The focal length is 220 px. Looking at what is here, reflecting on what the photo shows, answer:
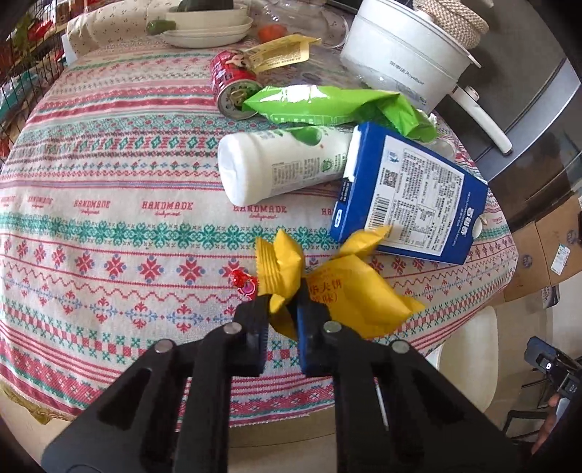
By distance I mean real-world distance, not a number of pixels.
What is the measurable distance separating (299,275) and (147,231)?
10.7 cm

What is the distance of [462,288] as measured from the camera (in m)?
0.184

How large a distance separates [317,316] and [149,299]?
0.102 metres

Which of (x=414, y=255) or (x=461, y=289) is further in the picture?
(x=461, y=289)

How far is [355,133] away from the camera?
14.6cm

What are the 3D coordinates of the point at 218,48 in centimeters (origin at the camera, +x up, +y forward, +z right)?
(29.9, 27.1, -10.6)

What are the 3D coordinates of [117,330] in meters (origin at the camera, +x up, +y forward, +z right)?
(-0.063, 0.101, -0.102)

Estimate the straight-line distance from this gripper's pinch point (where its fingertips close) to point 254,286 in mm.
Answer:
20

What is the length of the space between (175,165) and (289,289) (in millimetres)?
135

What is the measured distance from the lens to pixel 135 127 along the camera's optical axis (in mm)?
168

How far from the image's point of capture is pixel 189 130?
182mm

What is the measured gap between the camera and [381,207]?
0.477 feet

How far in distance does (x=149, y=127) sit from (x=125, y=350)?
0.191 metres

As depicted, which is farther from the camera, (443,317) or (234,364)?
(443,317)

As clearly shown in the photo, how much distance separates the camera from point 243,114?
0.645 ft

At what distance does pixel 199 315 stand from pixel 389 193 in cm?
14.9

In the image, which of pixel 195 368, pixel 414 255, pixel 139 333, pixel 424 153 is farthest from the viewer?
pixel 414 255

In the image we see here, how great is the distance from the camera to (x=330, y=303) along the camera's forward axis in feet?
0.409

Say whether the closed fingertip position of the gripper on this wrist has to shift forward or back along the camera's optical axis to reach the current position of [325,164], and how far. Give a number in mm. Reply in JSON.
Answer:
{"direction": "forward", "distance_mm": 22}

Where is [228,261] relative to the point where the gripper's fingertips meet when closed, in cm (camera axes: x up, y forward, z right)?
(1.4, 1.2, -3.4)

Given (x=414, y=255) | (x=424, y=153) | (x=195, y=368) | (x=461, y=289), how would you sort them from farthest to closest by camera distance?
(x=461, y=289) → (x=414, y=255) → (x=424, y=153) → (x=195, y=368)

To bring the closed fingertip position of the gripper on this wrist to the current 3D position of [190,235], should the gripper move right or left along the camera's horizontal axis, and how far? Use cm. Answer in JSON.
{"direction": "left", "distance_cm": 6.1}

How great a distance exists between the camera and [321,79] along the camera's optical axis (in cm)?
28.4

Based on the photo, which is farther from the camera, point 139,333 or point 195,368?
point 139,333

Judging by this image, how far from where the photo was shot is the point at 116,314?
105mm

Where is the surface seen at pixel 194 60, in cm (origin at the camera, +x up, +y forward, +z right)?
(24.8, 24.2, -12.8)

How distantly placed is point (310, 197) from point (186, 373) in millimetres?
153
